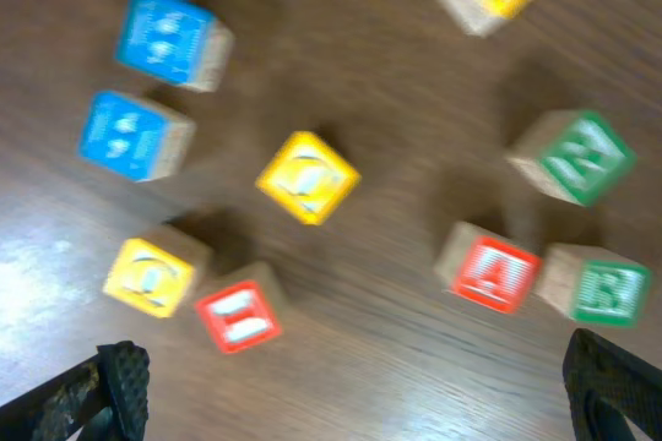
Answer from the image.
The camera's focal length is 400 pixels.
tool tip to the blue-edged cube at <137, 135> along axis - 0.10 m
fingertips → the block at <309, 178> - 0.09 m
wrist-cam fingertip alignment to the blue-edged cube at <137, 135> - 0.09 m to the left / 0.03 m up
